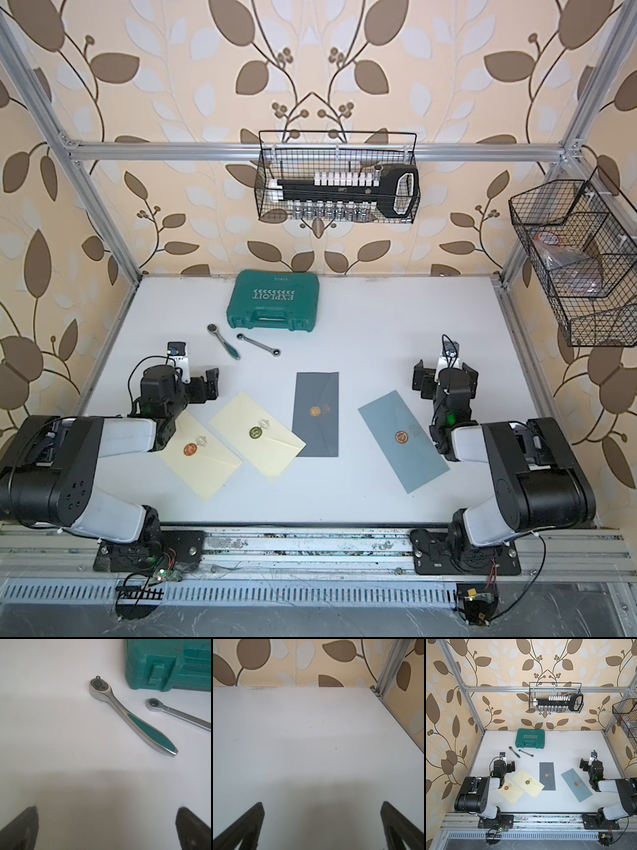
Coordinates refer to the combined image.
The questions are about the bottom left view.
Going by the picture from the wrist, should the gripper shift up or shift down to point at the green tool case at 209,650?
up

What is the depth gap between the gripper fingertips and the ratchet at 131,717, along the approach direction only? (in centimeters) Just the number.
11.9

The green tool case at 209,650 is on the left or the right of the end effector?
right

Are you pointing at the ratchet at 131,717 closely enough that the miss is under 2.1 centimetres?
No.

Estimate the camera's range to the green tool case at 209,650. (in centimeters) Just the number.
21.2

